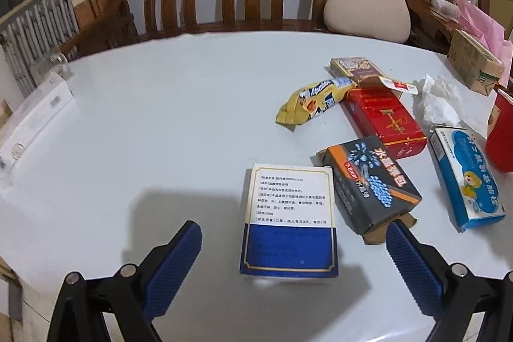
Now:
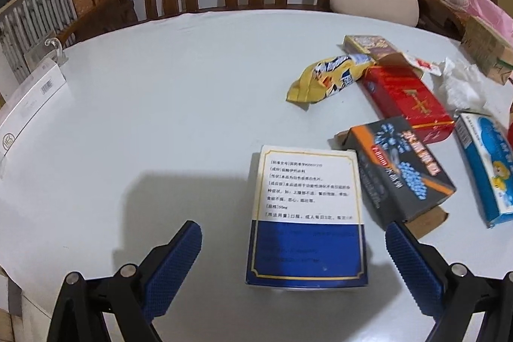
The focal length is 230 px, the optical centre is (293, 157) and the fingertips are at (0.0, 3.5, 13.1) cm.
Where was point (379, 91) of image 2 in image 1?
[358, 112]
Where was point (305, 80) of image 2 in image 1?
[291, 104]
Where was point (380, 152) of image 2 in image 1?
[352, 168]
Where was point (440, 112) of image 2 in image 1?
[413, 129]
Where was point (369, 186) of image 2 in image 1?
[343, 196]
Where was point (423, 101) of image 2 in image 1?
[398, 119]
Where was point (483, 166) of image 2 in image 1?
[454, 176]
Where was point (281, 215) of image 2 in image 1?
[268, 220]
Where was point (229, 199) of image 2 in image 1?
[226, 207]
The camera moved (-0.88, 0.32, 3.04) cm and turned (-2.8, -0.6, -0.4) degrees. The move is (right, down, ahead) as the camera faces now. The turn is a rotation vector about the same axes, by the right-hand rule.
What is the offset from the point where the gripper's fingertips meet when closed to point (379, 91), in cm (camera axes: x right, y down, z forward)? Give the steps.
In image 1: (358, 112)
Lens distortion: too large to triangulate
Estimated depth ≈ 19.3 cm
Right of the camera ≈ 7.9 cm
Down from the camera ≈ -6.0 cm
Offset = (right, down, depth) − fingertips = (7.9, -6.0, 19.3) − (0.0, 3.5, 13.1) = (7.9, -9.5, 6.2) cm
Between the fingers? no
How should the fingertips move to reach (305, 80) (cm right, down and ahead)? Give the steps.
In image 1: (291, 104)
Lens distortion: too large to triangulate
Estimated depth ≈ 18.3 cm
Right of the camera ≈ 1.0 cm
Down from the camera ≈ -6.4 cm
Offset = (right, down, depth) − fingertips = (1.0, -6.4, 18.3) − (0.0, 3.5, 13.1) = (1.0, -9.9, 5.2) cm
Between the fingers? no
